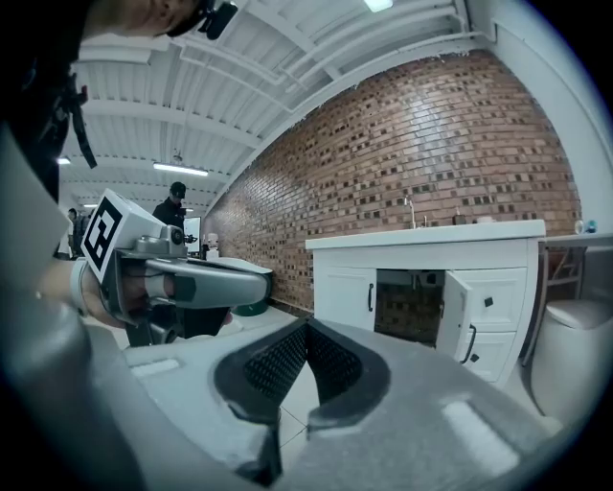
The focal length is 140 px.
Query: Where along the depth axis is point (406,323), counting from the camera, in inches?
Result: about 31.7 inches
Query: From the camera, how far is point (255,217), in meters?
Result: about 2.188 meters
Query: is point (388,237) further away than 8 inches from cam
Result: yes
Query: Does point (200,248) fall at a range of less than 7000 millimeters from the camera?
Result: yes
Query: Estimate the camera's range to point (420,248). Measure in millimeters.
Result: about 444 millimeters
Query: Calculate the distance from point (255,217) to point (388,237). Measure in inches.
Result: about 81.6 inches
